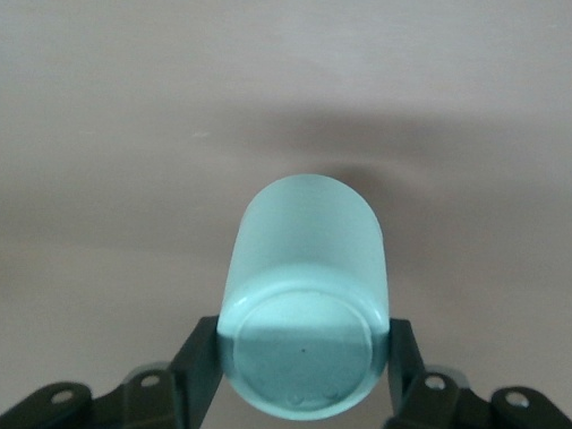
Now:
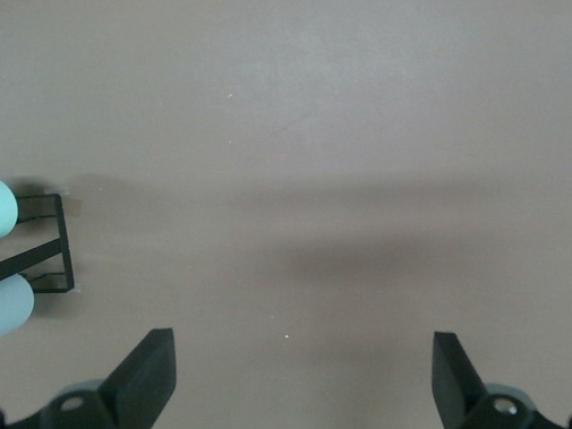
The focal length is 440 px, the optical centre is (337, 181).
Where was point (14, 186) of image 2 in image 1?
out of view
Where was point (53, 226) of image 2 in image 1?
out of view
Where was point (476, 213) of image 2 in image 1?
[568, 371]
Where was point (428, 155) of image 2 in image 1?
[509, 275]
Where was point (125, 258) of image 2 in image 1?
[14, 356]
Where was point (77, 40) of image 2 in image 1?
out of view
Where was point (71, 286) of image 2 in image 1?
out of view
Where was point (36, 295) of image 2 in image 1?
out of view
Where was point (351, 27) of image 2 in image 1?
[416, 47]
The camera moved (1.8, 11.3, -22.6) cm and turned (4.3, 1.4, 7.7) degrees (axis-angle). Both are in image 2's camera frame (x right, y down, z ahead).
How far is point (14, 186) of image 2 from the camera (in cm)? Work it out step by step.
Match in image 1: out of view, so can't triangulate
Depth by eye ≈ 56.8 cm
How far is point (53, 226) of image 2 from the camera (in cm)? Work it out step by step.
Match in image 1: out of view, so can't triangulate
Depth by eye ≈ 57.4 cm
